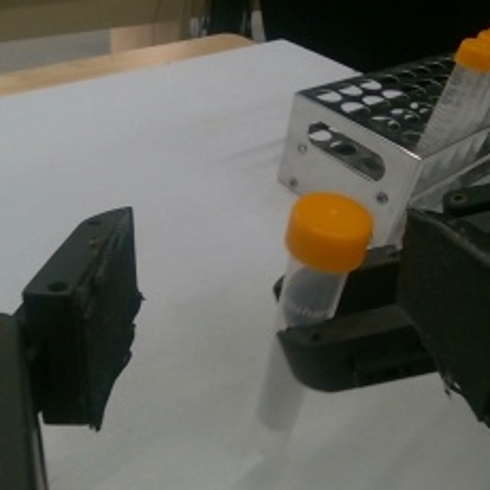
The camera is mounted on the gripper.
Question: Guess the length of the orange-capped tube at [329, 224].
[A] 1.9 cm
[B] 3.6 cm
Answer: [B]

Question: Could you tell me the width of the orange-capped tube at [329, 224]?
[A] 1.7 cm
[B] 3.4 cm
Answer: [A]

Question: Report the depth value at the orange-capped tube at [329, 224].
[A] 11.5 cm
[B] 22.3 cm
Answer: [A]

